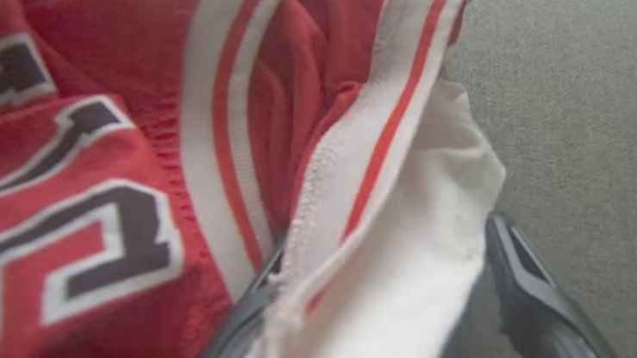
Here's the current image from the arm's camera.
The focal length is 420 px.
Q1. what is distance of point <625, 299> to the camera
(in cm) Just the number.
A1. 11

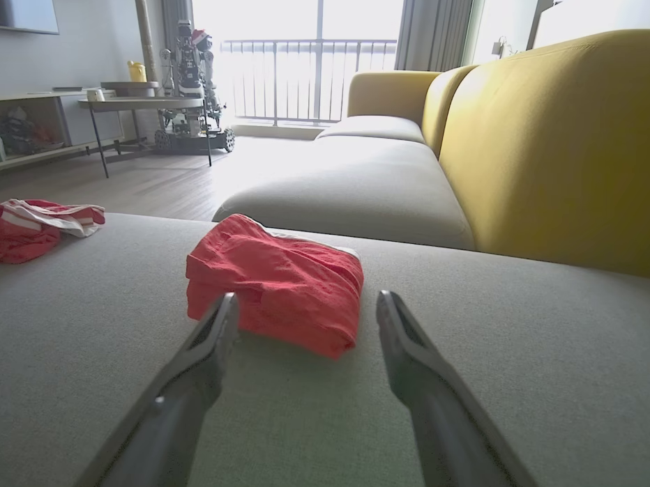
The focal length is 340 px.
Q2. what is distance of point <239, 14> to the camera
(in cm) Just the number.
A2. 339

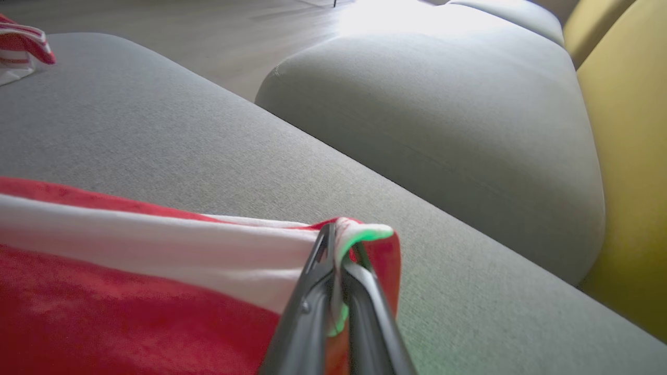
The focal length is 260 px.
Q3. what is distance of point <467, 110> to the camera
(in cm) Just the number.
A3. 39

